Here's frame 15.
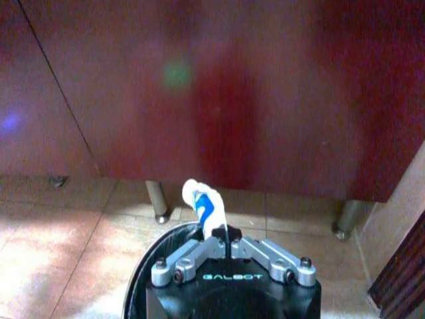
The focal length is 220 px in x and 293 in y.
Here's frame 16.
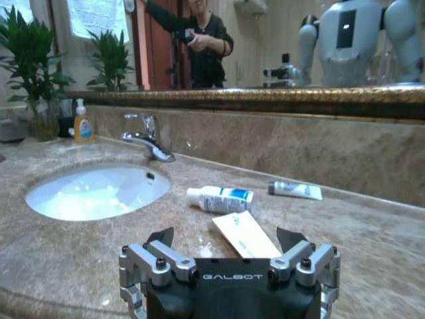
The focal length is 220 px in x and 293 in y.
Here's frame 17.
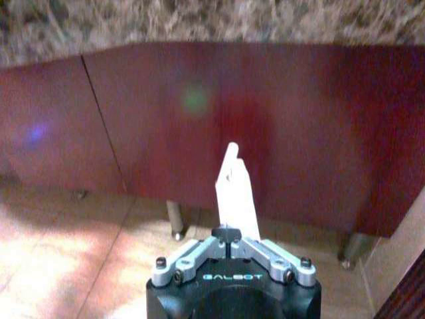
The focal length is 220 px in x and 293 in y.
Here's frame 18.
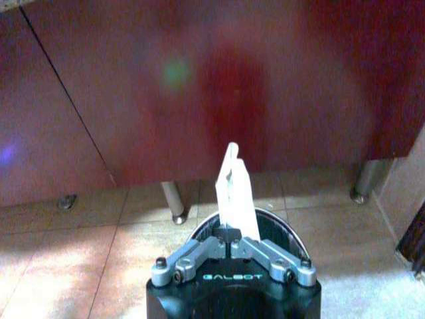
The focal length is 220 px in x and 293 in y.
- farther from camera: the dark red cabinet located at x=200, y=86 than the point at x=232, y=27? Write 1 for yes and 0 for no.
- 1
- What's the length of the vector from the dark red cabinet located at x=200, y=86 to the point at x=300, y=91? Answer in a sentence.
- The distance is about 211 mm.
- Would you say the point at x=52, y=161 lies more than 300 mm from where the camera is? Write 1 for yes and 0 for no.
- 1
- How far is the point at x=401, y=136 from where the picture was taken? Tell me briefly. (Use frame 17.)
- About 437 mm from the camera.
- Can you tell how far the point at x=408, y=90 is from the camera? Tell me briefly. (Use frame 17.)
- About 389 mm from the camera.
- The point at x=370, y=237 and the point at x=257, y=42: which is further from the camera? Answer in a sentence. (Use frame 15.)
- The farther one is the point at x=370, y=237.
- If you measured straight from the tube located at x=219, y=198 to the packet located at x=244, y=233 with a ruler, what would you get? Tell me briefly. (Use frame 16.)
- Best guess: 92 mm.
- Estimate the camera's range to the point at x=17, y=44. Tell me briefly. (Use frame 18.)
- Roughly 409 mm.
